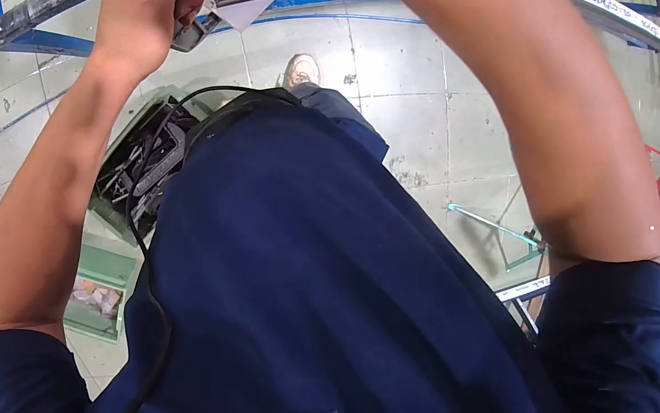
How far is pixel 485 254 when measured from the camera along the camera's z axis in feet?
5.88

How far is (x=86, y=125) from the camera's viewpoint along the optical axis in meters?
0.20

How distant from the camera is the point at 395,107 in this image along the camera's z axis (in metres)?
1.41

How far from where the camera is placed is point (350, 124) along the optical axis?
52.7 cm

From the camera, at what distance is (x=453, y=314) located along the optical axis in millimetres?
160

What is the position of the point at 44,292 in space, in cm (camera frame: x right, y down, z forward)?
(-22.1, 6.2, 19.8)

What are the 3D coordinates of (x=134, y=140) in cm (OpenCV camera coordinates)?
(-64.0, -24.2, 102.0)

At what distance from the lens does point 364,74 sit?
1325mm

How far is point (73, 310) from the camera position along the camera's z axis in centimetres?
118.5

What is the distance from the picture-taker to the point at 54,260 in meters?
0.20

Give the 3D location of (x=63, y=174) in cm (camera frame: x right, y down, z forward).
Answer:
(-19.0, -3.1, 19.7)

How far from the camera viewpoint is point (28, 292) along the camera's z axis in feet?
0.59
